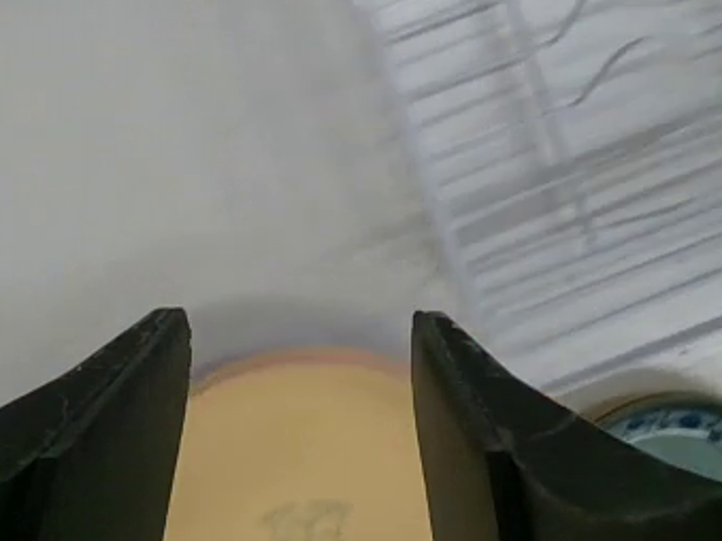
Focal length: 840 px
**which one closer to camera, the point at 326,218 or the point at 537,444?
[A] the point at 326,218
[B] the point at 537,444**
[B] the point at 537,444

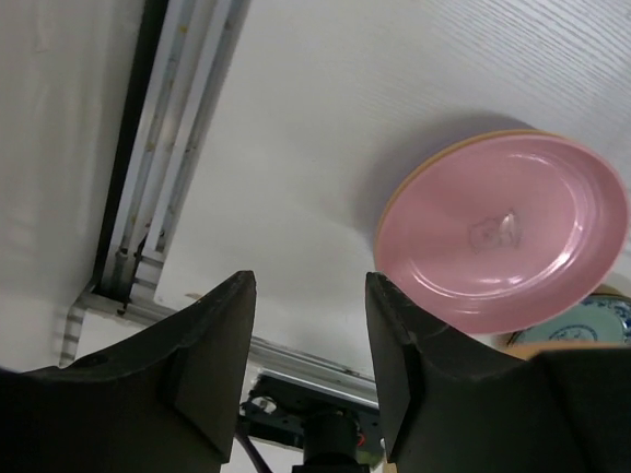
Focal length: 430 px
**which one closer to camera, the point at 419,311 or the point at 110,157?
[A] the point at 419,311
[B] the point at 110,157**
[A] the point at 419,311

